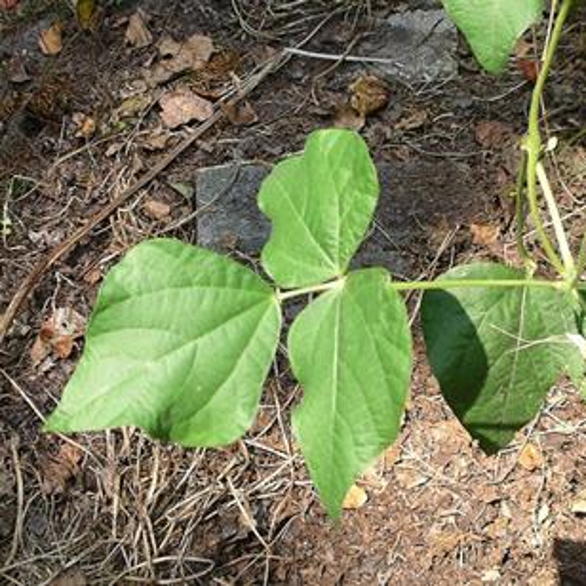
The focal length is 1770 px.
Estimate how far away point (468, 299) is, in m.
0.76
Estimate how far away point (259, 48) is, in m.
1.25
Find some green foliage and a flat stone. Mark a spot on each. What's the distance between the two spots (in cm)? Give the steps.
Green foliage: at (351, 379), depth ≈ 68.7 cm
Flat stone: at (415, 46), depth ≈ 123.2 cm
Offset in the image plane ≈ 20.5 cm
Depth offset = 123.2 - 68.7 = 54.5 cm
Total distance = √(offset in the image plane² + depth offset²) = √(20.5² + 54.5²) = 58.2 cm
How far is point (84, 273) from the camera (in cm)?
116.1
